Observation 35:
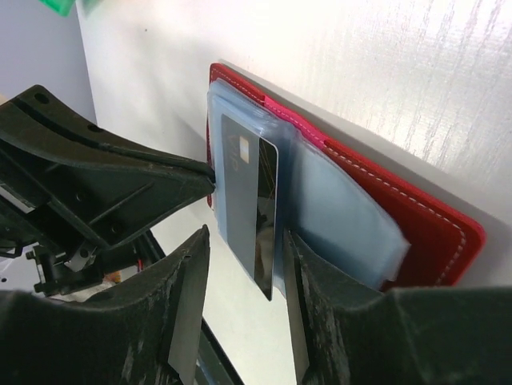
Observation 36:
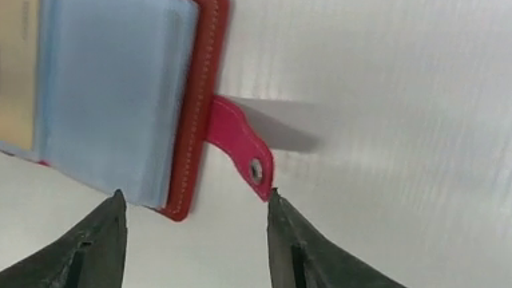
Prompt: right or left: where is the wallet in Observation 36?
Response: left

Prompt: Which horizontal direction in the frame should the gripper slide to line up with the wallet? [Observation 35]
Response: right

